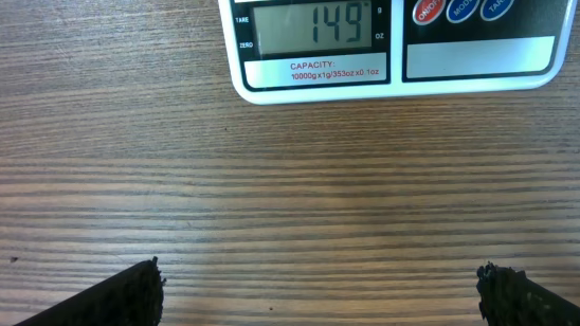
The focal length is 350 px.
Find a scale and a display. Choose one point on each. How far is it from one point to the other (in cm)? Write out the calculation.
Scale: at (341, 34), depth ≈ 15.1 cm
Display: at (310, 26), depth ≈ 15.0 cm
Difference in the image plane ≈ 1.4 cm
Depth difference = 15.1 - 15.0 = 0.1 cm
Total distance = √(difference in the image plane² + depth difference²) = √(1.4² + 0.1²) = 1.4 cm
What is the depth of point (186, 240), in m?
0.206
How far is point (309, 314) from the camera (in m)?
0.221
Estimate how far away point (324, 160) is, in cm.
18.9
